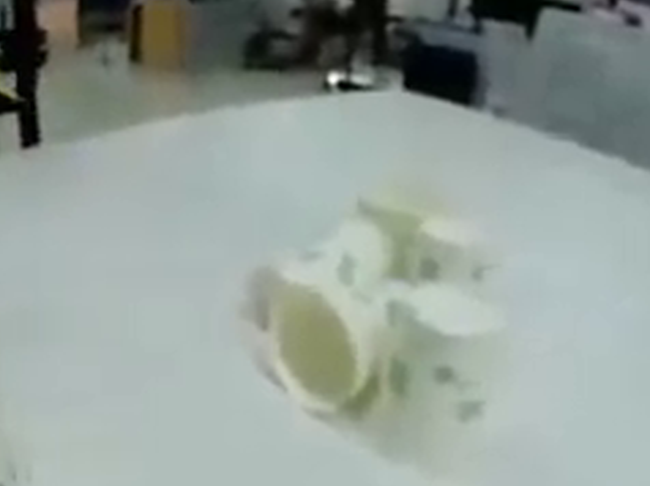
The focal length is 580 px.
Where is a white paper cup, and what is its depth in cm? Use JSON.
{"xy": [446, 334], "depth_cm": 26.6}
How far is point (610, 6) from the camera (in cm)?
248.9
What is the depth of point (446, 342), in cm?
26.7
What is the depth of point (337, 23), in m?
5.364
